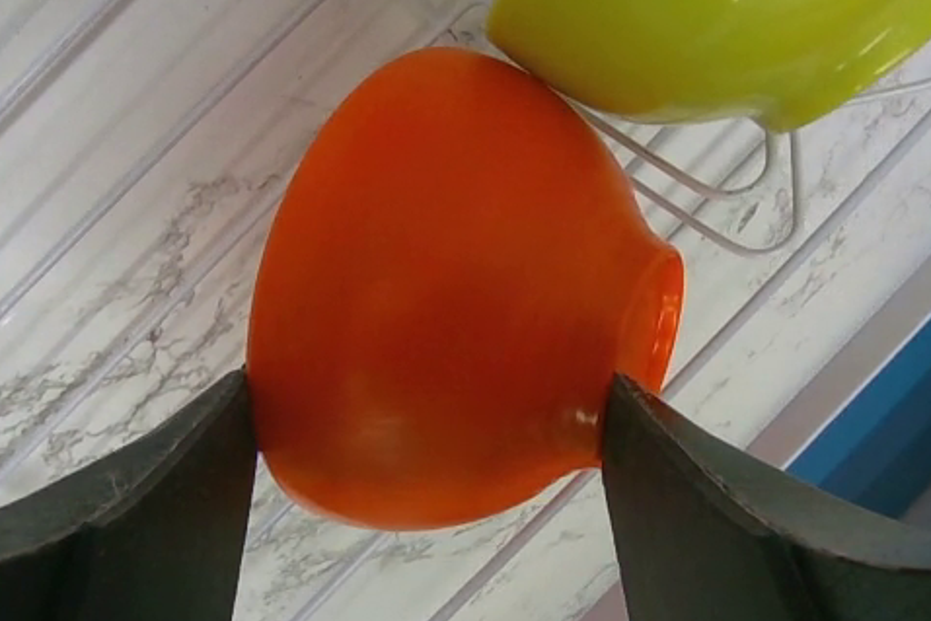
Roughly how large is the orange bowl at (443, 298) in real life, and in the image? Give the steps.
Physical size ≈ 9.1 cm
Edges: (400, 530), (533, 78)
Apparent size = sqrt((533 - 400)^2 + (530 - 78)^2) = 471 px
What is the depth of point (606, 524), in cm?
37.7
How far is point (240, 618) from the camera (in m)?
0.287
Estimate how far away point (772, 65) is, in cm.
13.6
